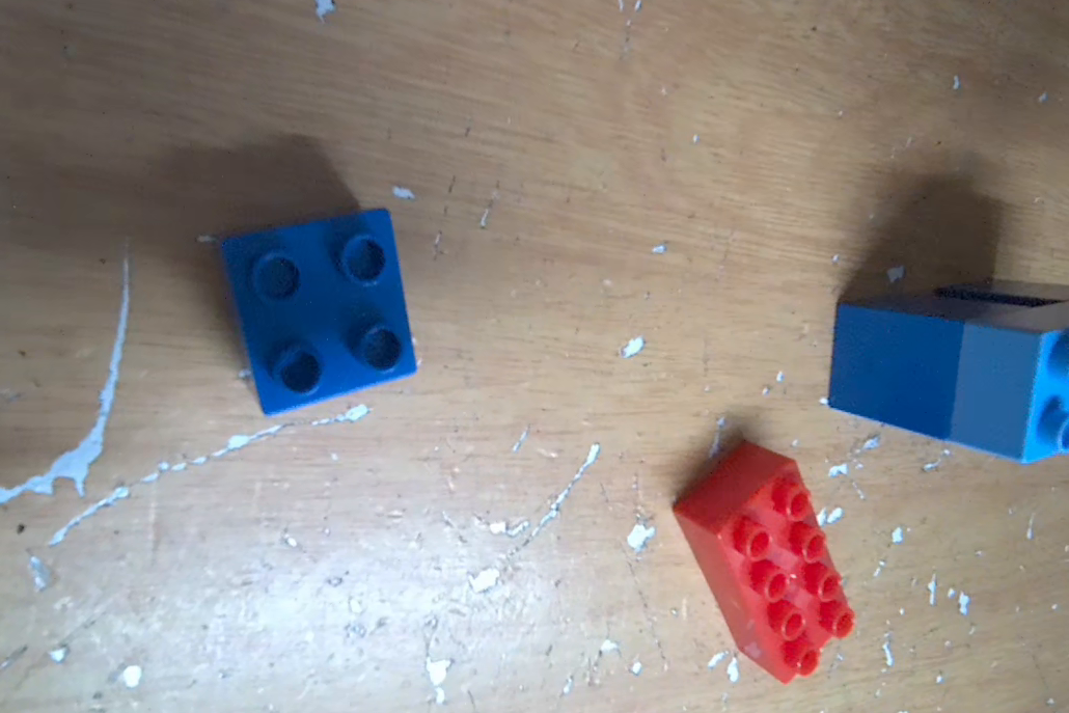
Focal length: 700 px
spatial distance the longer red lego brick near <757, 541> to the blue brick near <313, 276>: 0.144 metres
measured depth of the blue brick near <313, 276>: 0.130 metres
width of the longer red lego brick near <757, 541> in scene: 0.036 metres
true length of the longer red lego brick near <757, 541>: 0.068 metres
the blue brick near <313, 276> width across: 0.032 metres
